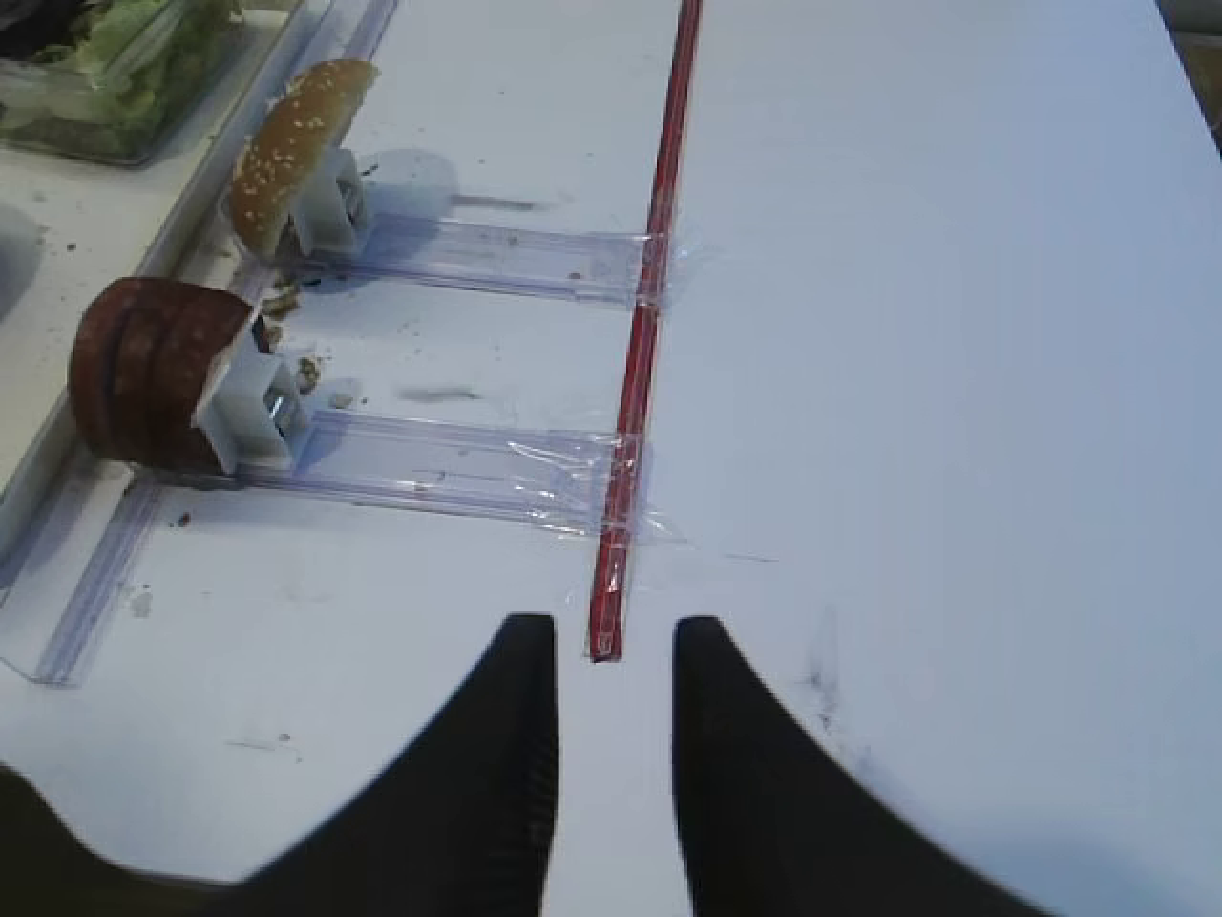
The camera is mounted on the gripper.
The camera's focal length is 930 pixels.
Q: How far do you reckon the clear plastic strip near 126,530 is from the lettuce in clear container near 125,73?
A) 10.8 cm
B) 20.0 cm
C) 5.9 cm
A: B
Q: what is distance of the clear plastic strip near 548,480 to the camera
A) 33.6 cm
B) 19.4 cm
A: A
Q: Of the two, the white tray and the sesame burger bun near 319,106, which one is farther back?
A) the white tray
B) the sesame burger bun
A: A
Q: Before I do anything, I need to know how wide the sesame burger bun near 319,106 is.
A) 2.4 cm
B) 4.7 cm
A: A
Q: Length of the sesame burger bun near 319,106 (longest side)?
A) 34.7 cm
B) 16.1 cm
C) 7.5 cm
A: C
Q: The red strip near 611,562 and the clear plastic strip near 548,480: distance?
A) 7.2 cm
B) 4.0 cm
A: B
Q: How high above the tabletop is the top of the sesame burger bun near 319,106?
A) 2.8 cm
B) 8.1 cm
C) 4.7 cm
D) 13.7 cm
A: B
